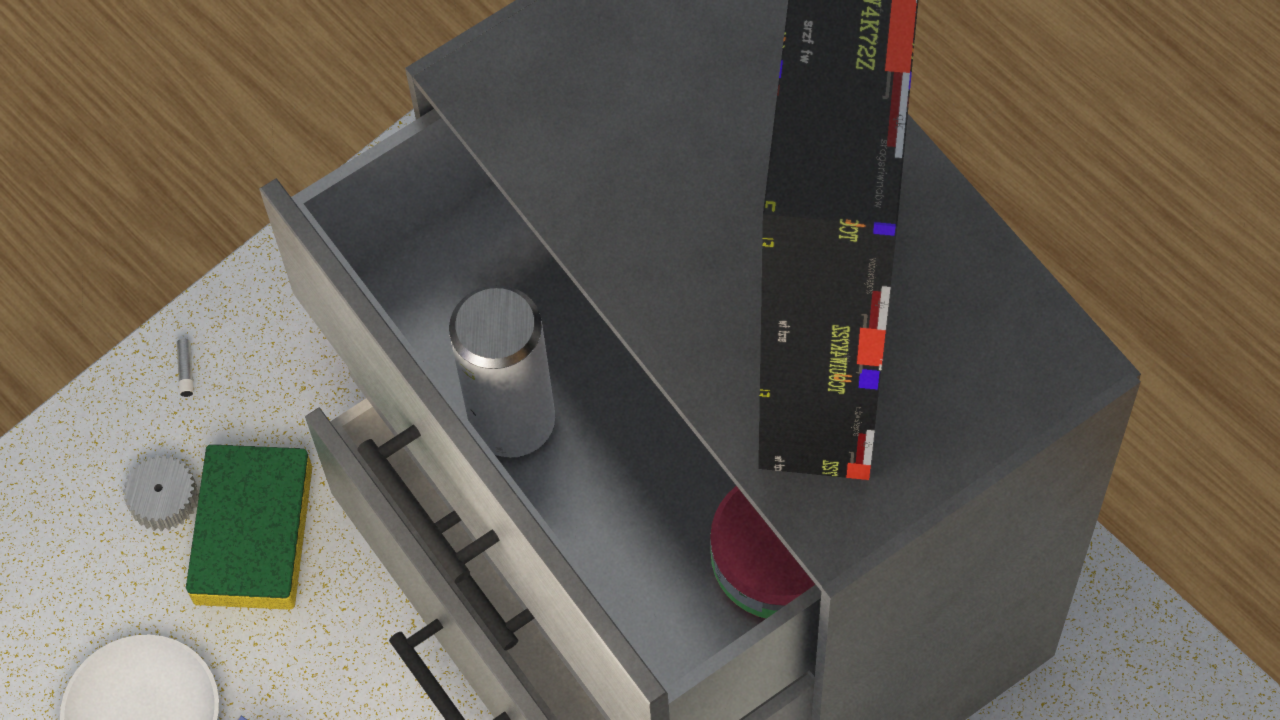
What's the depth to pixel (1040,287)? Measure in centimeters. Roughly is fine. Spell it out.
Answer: one hundred fifty-two centimetres
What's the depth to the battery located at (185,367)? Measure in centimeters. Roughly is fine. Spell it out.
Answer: two hundred one centimetres
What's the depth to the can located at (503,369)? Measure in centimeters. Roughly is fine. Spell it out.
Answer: one hundred fifty-three centimetres
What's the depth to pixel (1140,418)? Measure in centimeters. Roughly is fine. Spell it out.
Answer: two hundred sixty-nine centimetres
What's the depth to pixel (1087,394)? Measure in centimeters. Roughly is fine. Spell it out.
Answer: one hundred forty-nine centimetres
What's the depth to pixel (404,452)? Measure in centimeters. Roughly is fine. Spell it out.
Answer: one hundred ninety-six centimetres
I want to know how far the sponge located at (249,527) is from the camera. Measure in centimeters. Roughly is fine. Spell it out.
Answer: one hundred ninety-three centimetres
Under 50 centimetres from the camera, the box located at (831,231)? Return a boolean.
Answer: false
